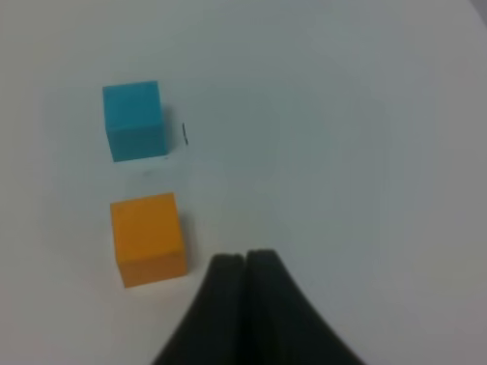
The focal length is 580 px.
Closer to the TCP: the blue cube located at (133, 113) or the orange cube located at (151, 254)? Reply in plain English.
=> Of the blue cube located at (133, 113) and the orange cube located at (151, 254), the one with less distance to the fingertips is the orange cube.
